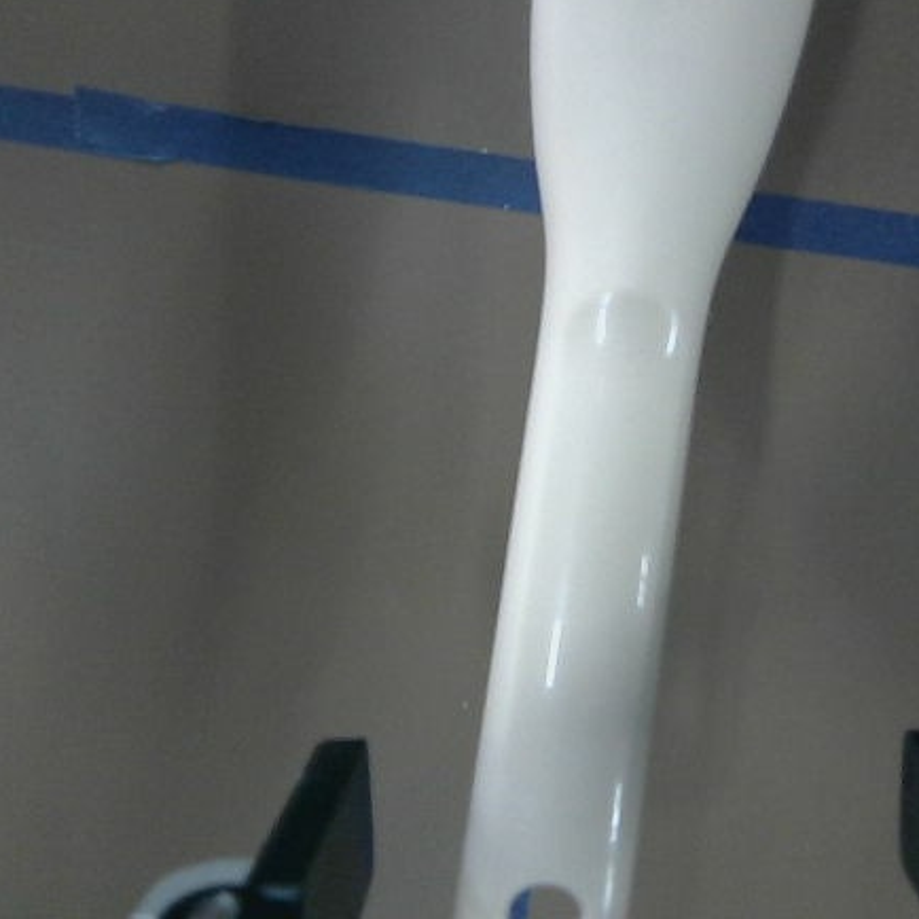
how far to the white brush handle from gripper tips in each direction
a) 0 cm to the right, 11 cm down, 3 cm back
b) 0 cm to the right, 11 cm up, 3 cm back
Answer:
b) 0 cm to the right, 11 cm up, 3 cm back
